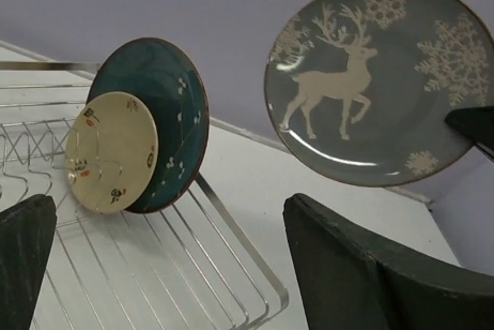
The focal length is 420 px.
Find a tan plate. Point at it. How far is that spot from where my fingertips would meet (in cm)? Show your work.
Where the fingertips would meet: at (169, 200), depth ≈ 14.9 cm
Tan plate: at (112, 144), depth ≈ 52.0 cm
Ahead = object depth − fingertip depth = 52.0 − 14.9 = 37.1 cm
Right of the fingertips ≈ -8.5 cm
Down from the fingertips ≈ -3.0 cm
Distance = √(ahead² + right² + down²) = √(37.1² + (-8.5)² + (-3.0)²) = 38.2 cm
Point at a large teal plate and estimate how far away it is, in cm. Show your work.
Location: (151, 69)
Edge pixels: (127, 43), (182, 194)
Size in pixels = √((182 − 127)² + (194 − 43)²) = 161 px
Real size ≈ 19.9 cm
Distance = focal length × real size ÷ size in pixels = 420 × 19.9 ÷ 161 = 51.9 cm
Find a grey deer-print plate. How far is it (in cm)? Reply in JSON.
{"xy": [369, 68], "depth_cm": 40.9}
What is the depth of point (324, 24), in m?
0.423
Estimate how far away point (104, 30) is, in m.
0.723
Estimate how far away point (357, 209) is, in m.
0.841
